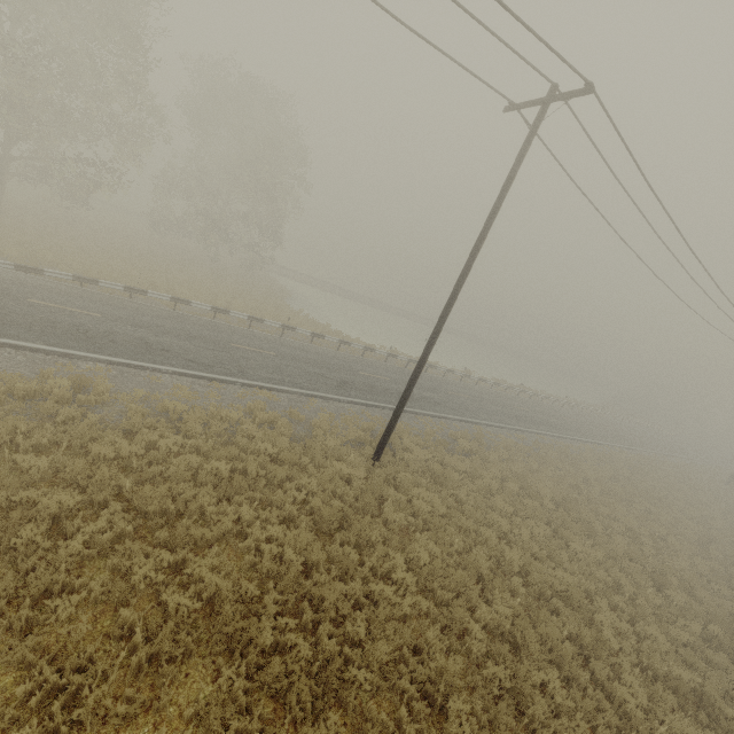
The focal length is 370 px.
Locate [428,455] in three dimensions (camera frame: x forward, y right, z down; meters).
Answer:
(14.87, 2.49, 3.60)

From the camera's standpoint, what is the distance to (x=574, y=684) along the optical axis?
7434 mm

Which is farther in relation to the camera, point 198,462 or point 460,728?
point 198,462

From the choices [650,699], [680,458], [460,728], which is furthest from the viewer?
[680,458]

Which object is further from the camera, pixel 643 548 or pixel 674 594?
pixel 643 548

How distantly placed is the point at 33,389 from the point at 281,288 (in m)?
29.8

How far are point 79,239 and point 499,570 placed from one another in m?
31.6

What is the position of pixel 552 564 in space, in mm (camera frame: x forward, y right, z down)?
(11461, 5784, 6178)

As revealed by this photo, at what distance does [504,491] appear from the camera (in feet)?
48.1

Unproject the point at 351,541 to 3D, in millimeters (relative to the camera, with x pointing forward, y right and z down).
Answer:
(8992, -379, 4285)

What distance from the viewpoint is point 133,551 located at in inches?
261

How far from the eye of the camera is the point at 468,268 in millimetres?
10953

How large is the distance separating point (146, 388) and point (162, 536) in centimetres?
618

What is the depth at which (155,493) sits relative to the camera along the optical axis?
7691 mm

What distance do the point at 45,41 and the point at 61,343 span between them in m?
19.3

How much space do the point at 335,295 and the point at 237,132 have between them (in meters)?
26.6

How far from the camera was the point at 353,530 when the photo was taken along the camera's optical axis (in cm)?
905

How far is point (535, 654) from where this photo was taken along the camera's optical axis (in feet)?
25.1

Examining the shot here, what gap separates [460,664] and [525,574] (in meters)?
4.67

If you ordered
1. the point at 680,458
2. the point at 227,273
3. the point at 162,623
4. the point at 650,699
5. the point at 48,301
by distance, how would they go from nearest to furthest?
the point at 162,623
the point at 650,699
the point at 48,301
the point at 227,273
the point at 680,458

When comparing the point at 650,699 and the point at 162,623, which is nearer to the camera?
the point at 162,623

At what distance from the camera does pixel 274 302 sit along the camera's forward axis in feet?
100
